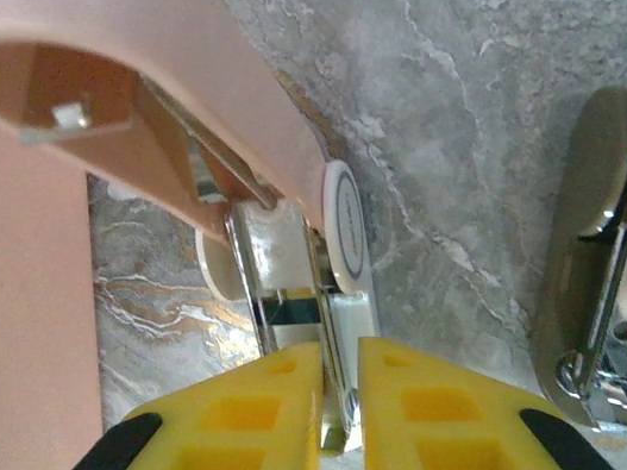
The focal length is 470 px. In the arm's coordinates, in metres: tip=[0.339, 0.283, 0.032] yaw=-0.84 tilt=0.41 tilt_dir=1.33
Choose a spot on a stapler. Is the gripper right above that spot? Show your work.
Stapler: pixel (626, 304)
Spot straight below the gripper: (341, 362)
Error right in the image ≈ 0.052 m
Error up in the image ≈ 0.014 m
Image right, in the arm's axes = (cos(yaw), sin(yaw)) = (cos(-0.84), sin(-0.84)) = (0.667, -0.745)
Image up, in the arm's axes = (-sin(yaw), cos(yaw)) = (0.745, 0.667)
Move = error right × image right + error up × image up = 0.052 × (0.667, -0.745) + 0.014 × (0.745, 0.667) = (0.045, -0.029) m
Goal = tip + move = (0.339, 0.283) + (0.045, -0.029) = (0.384, 0.254) m
Distance to move = √(0.045² + (-0.029)²) = 0.054 m
Lined up (within 0.02 m)? 0.054 ≥ 0.02, so no
